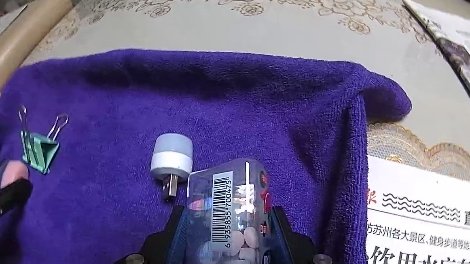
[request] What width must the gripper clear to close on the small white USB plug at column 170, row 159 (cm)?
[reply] about 2.3 centimeters
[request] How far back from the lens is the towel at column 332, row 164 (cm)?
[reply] about 12.1 centimeters
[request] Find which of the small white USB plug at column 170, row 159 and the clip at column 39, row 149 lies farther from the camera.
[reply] the clip
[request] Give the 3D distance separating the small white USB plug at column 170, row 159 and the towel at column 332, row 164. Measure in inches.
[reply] about 3.3 inches
